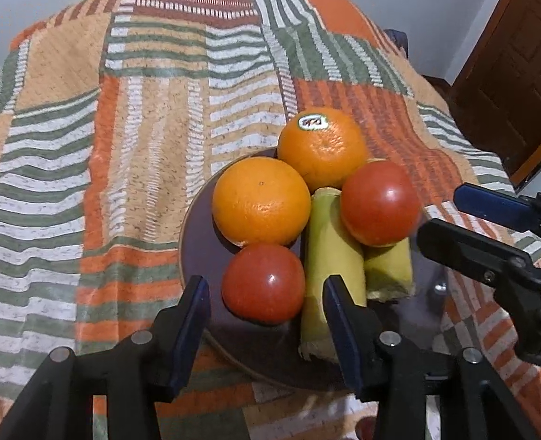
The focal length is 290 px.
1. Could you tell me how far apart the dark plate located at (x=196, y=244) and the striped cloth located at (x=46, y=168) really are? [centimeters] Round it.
18 cm
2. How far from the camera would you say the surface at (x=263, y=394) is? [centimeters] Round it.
15 cm
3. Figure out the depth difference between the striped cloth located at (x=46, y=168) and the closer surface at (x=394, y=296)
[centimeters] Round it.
5 cm
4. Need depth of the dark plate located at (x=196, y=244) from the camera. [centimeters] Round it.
18 cm
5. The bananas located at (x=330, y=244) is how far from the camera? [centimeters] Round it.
17 cm
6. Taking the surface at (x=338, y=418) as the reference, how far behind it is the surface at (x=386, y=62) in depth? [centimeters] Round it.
24 cm
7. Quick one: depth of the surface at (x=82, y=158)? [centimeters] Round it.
21 cm
